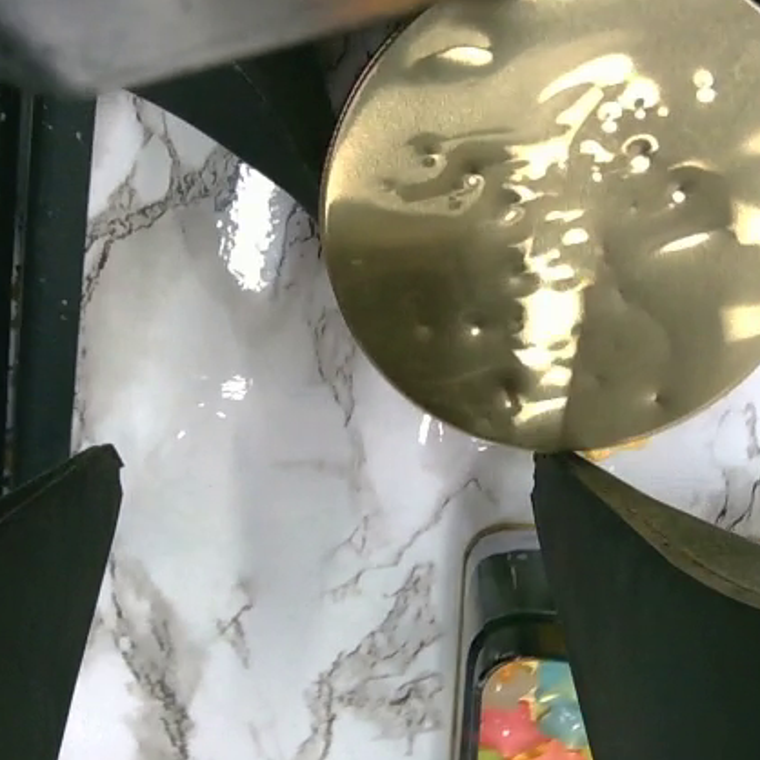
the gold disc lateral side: right
